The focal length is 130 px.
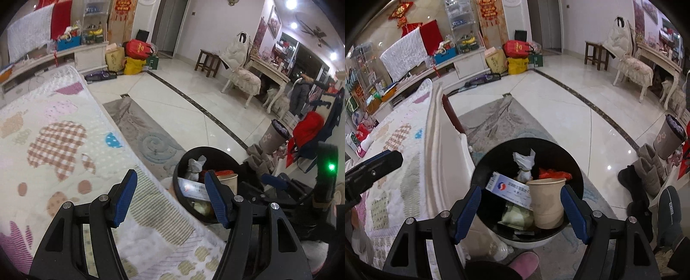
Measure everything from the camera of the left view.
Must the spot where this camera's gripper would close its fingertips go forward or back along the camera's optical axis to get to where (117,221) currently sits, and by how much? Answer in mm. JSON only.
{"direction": "back", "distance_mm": 68}

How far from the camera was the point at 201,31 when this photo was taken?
87.19 inches

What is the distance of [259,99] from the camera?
2.35m

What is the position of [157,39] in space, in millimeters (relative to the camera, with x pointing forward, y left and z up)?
(2698, 318, 2634)

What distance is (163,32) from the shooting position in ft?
8.53

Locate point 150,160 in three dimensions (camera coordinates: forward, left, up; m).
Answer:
(0.809, 0.124, -0.119)

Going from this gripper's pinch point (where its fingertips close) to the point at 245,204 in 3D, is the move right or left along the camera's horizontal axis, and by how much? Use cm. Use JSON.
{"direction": "right", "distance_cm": 4.7}

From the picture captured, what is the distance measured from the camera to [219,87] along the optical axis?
2057mm

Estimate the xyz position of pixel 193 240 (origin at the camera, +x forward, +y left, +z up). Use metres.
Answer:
(0.130, -0.029, -0.125)

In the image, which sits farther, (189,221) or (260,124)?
(260,124)

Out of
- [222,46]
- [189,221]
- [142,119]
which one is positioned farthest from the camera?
[222,46]

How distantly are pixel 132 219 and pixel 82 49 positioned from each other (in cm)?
176.2

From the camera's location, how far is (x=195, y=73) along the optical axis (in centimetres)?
231.2

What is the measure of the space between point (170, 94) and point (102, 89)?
2.479 feet

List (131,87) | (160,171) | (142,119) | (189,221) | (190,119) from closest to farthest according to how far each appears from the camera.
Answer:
(189,221)
(160,171)
(142,119)
(190,119)
(131,87)

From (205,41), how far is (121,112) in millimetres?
2634

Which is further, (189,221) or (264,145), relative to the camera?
(264,145)

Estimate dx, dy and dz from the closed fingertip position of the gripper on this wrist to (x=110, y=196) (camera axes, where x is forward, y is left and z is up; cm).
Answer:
(-5.3, 3.9, -0.3)

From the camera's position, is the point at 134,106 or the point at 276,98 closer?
the point at 134,106

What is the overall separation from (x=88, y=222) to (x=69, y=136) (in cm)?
19.6

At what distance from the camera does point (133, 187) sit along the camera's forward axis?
0.10 m

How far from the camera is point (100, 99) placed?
3.641 ft

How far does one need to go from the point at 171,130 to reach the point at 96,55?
4.526ft

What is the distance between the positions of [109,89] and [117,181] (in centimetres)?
137.6

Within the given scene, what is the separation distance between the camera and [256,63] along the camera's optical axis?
176.4cm

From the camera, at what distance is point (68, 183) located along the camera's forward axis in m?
0.14

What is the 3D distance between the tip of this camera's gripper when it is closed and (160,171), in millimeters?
662
